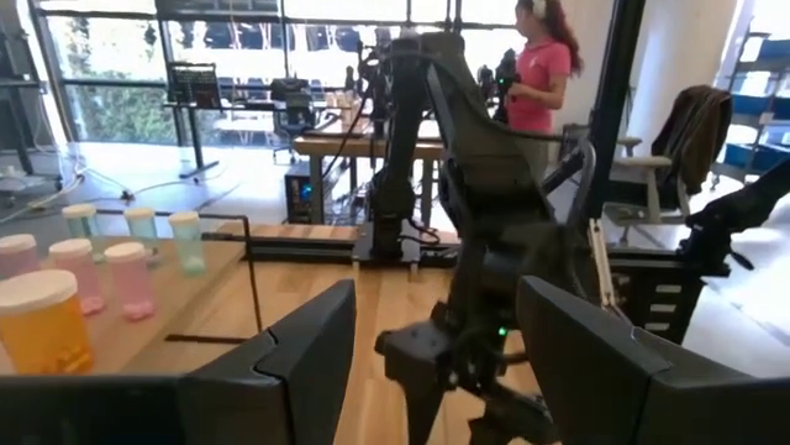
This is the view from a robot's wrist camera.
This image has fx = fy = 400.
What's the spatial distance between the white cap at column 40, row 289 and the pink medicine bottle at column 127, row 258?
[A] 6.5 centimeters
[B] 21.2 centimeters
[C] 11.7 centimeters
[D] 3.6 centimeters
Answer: A
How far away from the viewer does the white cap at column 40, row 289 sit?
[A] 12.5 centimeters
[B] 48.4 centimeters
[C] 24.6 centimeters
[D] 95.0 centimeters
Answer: C
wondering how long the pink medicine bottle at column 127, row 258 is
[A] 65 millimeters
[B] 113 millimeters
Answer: A
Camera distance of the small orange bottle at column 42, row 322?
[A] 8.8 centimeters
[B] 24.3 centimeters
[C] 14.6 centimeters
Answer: B
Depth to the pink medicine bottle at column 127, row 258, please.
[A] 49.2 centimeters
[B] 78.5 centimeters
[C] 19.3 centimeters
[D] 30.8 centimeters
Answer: D
